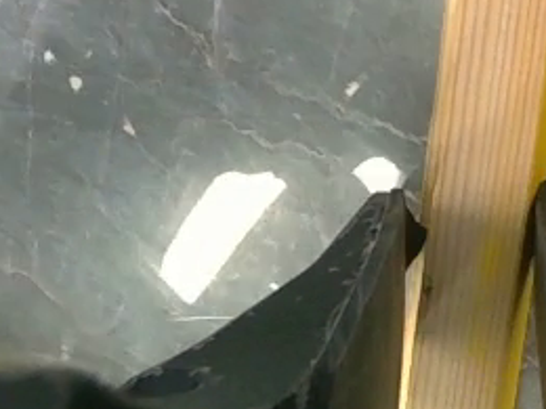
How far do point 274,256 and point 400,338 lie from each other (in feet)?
0.18

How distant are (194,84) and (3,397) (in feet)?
0.45

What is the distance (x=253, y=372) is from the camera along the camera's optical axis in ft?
0.26

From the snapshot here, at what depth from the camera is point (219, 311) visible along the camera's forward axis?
0.593ft

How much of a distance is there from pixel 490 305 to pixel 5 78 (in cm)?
10.3

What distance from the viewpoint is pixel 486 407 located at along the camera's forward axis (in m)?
0.16

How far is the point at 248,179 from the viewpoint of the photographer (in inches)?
6.76

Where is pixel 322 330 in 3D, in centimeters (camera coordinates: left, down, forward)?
(-0.5, 1.2, 9.0)

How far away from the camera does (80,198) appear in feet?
0.62

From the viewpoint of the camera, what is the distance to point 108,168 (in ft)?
0.60

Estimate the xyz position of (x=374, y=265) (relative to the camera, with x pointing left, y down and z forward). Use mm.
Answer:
(-12, 7, 108)

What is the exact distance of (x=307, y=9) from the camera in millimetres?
159

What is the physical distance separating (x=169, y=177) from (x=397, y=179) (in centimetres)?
4.5

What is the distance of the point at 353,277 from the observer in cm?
10.5

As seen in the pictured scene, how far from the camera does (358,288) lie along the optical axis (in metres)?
0.10

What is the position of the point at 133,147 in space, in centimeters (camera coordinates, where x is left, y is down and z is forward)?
(2.5, -1.1, 18.0)
